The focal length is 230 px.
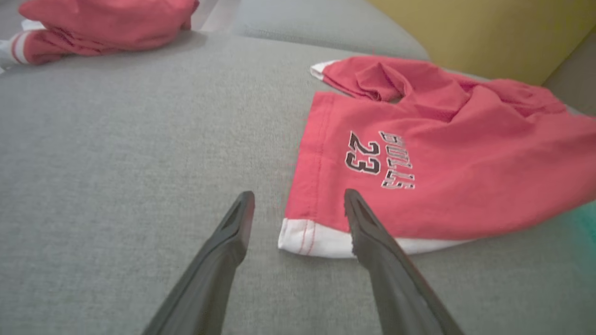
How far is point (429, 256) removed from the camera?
0.155 m

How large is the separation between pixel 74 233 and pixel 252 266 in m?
0.103

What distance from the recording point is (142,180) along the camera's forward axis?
149mm

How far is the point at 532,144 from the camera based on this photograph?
18.0 centimetres

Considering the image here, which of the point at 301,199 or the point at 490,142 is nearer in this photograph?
the point at 301,199

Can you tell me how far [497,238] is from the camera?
173mm

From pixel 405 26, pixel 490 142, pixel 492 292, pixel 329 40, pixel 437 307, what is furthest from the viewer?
pixel 405 26

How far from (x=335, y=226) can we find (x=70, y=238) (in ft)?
0.504

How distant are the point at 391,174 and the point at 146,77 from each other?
25.1 centimetres

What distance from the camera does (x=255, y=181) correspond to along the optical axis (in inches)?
6.44

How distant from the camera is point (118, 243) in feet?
0.411

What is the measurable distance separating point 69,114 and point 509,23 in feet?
2.707

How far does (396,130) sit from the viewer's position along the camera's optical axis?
0.694 ft

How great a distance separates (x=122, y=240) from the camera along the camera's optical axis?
0.126 meters

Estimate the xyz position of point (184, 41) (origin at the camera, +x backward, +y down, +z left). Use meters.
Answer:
(-0.297, -0.182, 0.152)

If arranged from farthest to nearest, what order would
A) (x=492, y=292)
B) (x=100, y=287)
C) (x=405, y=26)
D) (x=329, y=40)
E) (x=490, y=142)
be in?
(x=405, y=26), (x=329, y=40), (x=490, y=142), (x=492, y=292), (x=100, y=287)

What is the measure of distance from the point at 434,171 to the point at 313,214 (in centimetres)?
11.7

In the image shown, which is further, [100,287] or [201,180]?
[201,180]

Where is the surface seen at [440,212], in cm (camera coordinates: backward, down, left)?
(-15.3, 2.4, -9.6)

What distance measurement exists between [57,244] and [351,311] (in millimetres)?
169

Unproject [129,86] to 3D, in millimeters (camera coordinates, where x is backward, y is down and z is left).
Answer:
(-210, -86, 160)

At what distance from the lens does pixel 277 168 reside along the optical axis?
17.4 cm

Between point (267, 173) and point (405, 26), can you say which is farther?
point (405, 26)
